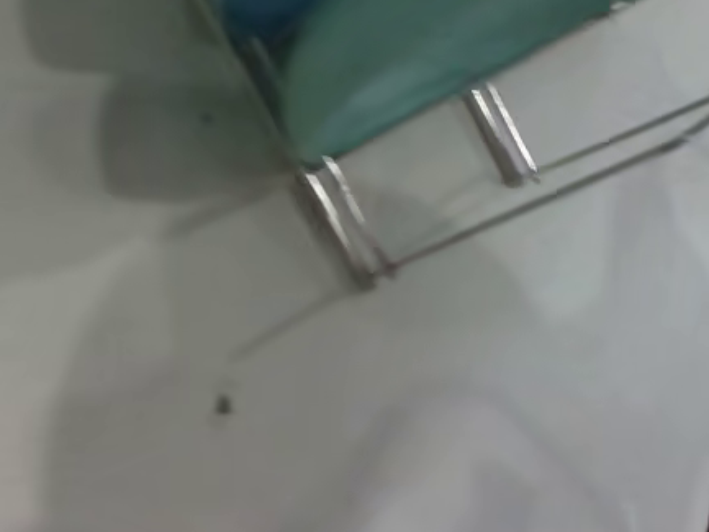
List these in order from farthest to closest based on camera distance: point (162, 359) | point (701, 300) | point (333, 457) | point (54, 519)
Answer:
point (701, 300), point (333, 457), point (162, 359), point (54, 519)

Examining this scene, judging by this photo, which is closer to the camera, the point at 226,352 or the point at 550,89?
the point at 226,352

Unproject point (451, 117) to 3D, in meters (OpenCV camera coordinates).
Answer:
(0.033, -0.050, 0.338)

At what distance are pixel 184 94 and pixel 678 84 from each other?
25.1 centimetres

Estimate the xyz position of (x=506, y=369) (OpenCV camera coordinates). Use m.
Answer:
(0.050, 0.034, 0.326)

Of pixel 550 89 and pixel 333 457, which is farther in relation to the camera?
pixel 550 89

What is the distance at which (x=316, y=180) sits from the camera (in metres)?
0.291

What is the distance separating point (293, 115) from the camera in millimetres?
228

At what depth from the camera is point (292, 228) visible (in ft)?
0.939

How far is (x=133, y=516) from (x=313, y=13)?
122mm

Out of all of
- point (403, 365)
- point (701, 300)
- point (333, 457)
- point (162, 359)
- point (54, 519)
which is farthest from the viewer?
point (701, 300)

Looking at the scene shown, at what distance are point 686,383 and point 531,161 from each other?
0.377ft

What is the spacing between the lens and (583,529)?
13.07 inches

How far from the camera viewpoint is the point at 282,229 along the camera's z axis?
284 mm

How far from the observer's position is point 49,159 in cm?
24.7

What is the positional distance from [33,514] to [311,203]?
11.4 centimetres

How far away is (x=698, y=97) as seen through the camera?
1.463ft

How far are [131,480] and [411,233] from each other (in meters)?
0.119

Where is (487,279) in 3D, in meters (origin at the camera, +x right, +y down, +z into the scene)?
(0.044, 0.004, 0.331)

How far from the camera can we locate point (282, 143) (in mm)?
288

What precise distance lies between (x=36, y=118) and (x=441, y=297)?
0.132 metres

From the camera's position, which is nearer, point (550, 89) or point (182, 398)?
point (182, 398)

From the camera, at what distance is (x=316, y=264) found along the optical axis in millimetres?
289
